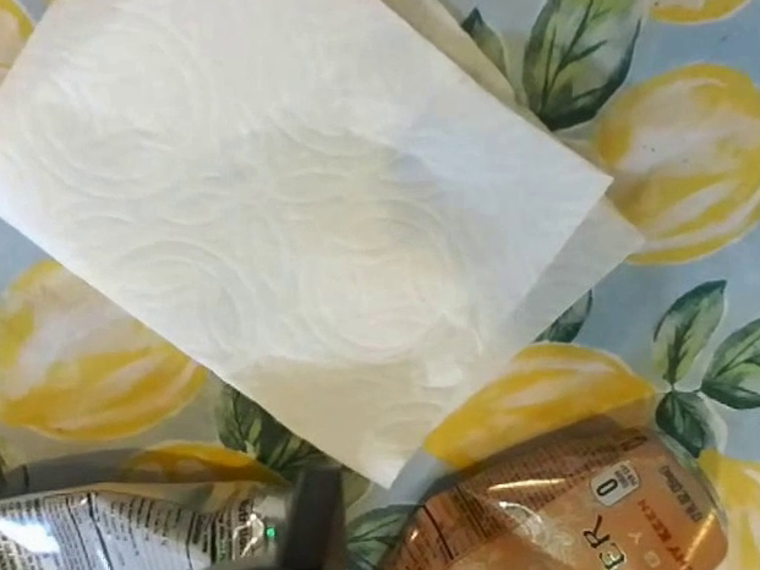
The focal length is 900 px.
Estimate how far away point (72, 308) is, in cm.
31.4
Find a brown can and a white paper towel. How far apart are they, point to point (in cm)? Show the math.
Brown can: at (555, 554), depth ≈ 31.6 cm
White paper towel: at (239, 147), depth ≈ 30.2 cm
Offset across the image ≈ 17.7 cm
Depth offset = 31.6 - 30.2 = 1.4 cm
Straight-line distance = sqrt(offset across the image^2 + depth offset^2) = sqrt(17.7^2 + 1.4^2) = 17.8 cm
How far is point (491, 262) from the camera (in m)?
0.314
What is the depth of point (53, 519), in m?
0.304
